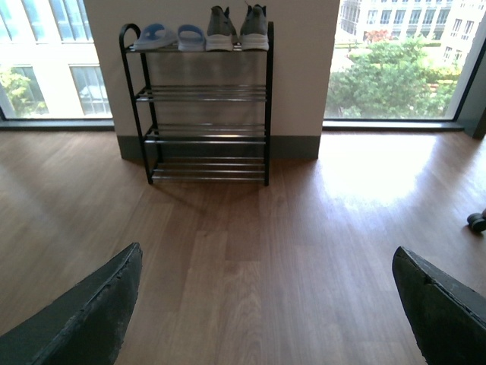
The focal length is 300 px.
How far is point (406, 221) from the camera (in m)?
1.054
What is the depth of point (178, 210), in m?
1.102
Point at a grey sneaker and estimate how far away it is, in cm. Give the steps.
Position in the image: (254, 33)
Endpoints: (241, 27), (266, 27)
Size in pixels = 266 - 241 = 25 px
Physical size ≈ 8.3 cm
Distance = focal length · physical size / size in pixels = 300 · 8.3 / 25 = 99.6 cm
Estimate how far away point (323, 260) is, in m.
0.906
